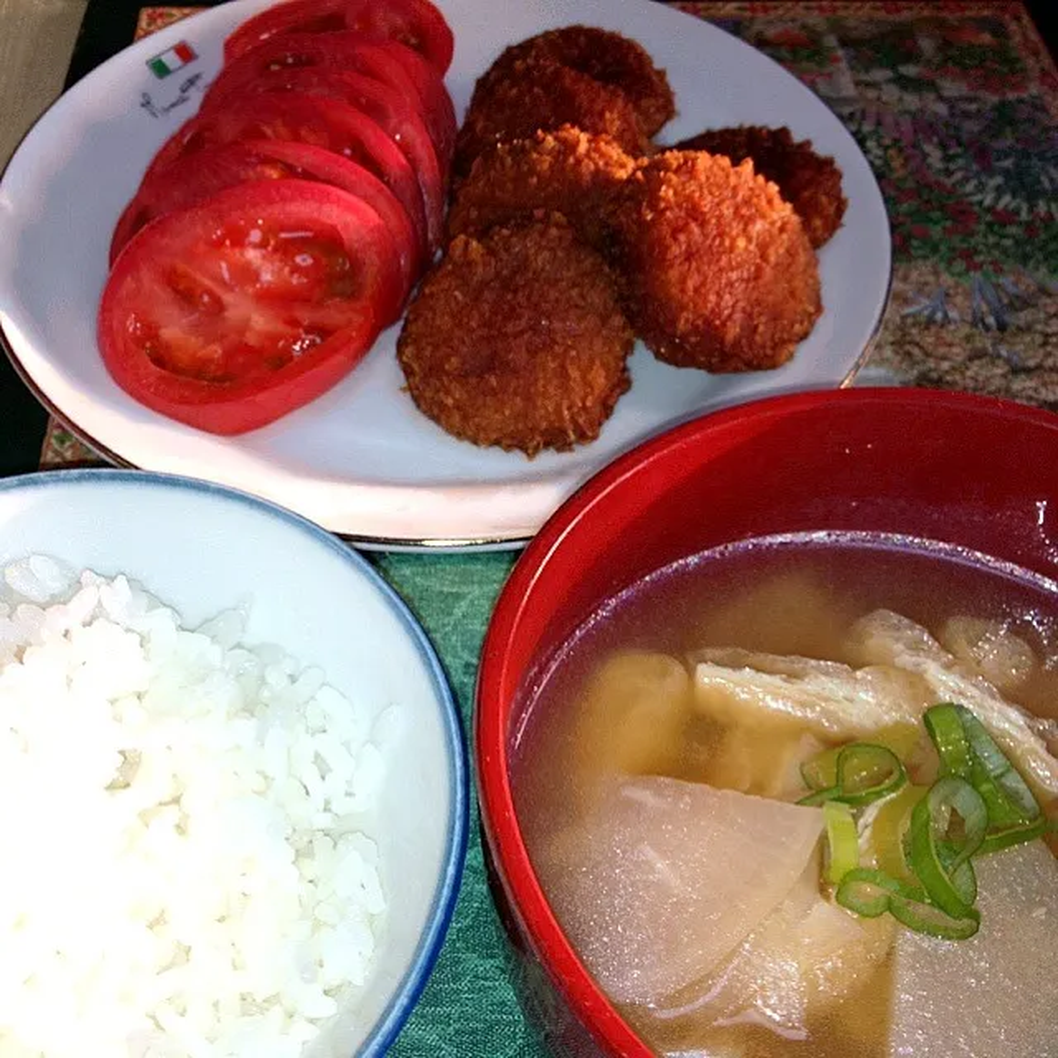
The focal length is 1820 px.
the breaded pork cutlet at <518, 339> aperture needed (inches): 2.3
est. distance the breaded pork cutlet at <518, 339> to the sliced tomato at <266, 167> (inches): 3.1
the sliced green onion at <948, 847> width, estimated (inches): 0.5
